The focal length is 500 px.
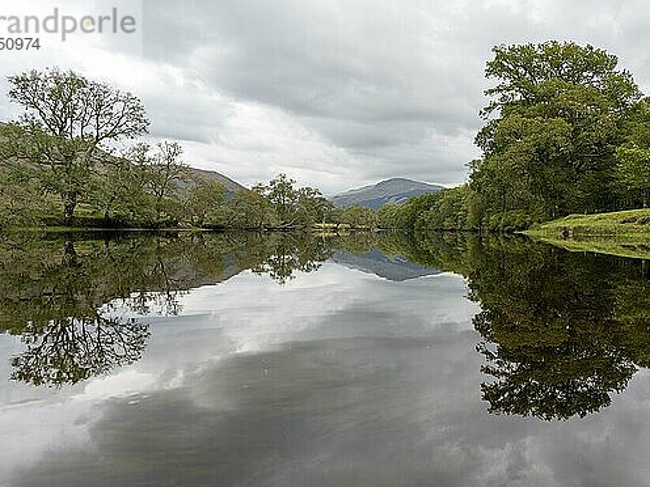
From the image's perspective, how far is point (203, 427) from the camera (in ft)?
16.8

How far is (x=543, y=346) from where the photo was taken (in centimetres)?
816

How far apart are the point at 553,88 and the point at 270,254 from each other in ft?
137

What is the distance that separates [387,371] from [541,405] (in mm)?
2154

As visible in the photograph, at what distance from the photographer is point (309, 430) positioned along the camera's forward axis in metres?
5.02

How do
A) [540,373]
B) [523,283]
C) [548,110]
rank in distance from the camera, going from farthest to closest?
[548,110], [523,283], [540,373]

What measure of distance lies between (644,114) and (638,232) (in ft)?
91.3

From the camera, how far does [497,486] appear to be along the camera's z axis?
3.99m

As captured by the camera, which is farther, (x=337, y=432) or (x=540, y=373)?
(x=540, y=373)

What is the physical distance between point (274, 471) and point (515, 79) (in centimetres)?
6660

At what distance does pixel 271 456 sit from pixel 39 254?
89.9 ft

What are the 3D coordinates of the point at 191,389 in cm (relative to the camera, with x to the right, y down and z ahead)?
(-166, 183, 632)

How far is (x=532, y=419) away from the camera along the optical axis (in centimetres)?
533

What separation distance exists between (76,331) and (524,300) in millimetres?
10199

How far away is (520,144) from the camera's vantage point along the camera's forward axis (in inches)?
2082

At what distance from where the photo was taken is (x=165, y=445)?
470 cm

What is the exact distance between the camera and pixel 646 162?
48242mm

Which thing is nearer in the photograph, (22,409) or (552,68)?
(22,409)

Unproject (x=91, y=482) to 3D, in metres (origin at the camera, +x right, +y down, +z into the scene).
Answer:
(-1.88, 1.92, 4.07)

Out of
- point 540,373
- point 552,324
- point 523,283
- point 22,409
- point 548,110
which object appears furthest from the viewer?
point 548,110

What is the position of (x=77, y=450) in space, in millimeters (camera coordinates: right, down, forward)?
(-2268, 1910, 4663)

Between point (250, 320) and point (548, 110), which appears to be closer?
point (250, 320)

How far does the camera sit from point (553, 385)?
635cm
